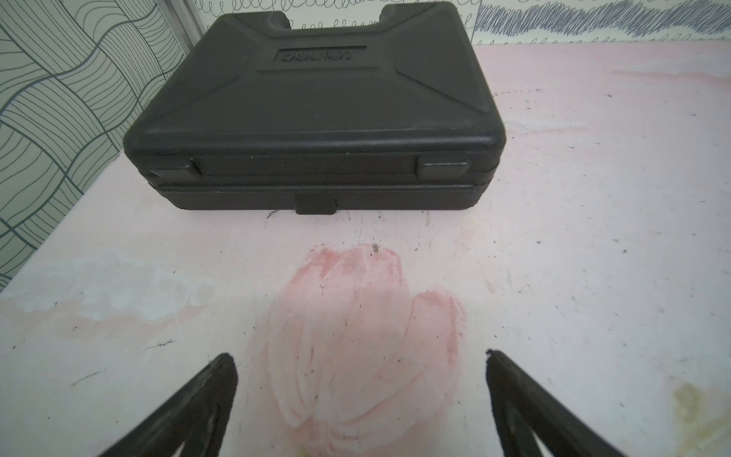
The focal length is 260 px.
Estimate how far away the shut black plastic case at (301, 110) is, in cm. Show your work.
True size ~ 21.8 cm
Opposite edges: (139, 116), (495, 104)
Apparent size = sqrt((495 - 139)**2 + (116 - 104)**2) = 356 px
Depth = focal length * true size / apparent size = 260 * 21.8 / 356 = 15.9 cm
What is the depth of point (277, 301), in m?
0.159
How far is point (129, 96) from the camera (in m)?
0.300
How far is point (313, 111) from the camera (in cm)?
15.4
